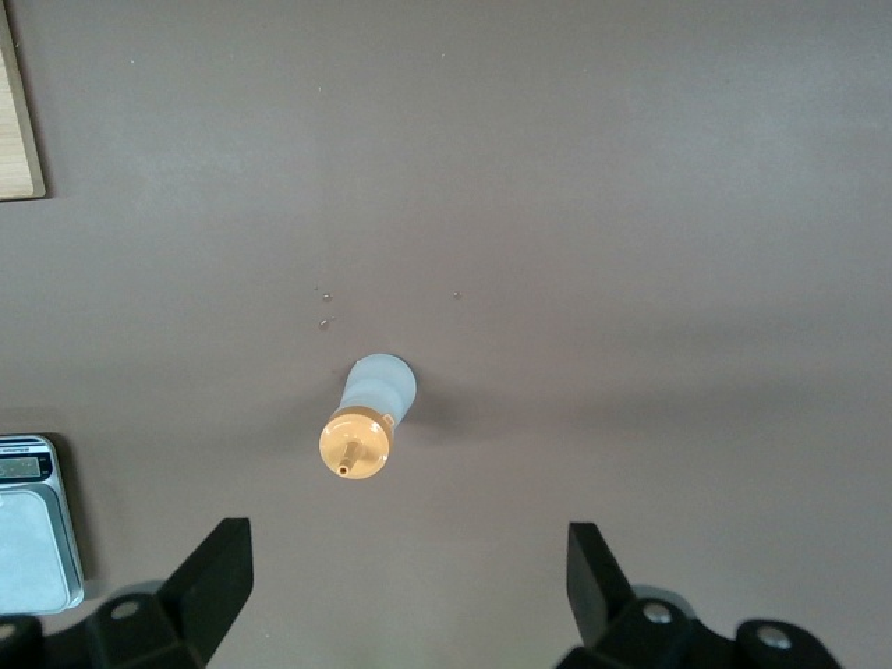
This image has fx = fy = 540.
whats the distance gripper tips -> the bottle
In meters, please. Format: JSON

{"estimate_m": 0.305}

